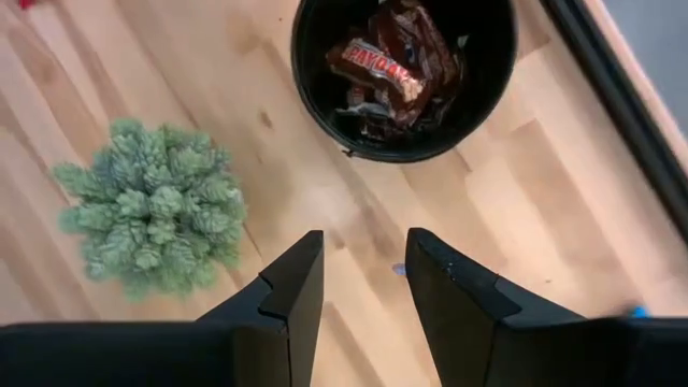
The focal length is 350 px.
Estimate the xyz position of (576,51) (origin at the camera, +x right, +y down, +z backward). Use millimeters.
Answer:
(211, -127, -312)

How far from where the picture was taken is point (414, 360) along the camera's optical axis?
36.6 cm

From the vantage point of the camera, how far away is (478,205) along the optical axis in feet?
1.119

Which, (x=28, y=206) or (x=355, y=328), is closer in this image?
(x=355, y=328)

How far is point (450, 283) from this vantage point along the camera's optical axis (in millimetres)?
74

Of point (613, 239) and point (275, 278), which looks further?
point (613, 239)

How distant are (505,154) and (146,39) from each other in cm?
39.2

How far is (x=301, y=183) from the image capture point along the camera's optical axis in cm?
36.6

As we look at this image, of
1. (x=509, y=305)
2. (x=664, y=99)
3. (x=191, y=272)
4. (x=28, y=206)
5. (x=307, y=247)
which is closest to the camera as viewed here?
(x=509, y=305)

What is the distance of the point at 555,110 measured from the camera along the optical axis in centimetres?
32.2

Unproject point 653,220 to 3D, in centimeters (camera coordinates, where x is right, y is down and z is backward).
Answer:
(28.5, 2.7, -31.8)

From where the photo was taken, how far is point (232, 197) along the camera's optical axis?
286 millimetres

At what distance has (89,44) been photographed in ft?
1.275

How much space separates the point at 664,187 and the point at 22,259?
0.695m

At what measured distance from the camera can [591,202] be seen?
32.5cm

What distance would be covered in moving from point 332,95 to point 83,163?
0.319 metres

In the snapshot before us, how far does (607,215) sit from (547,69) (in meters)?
0.147
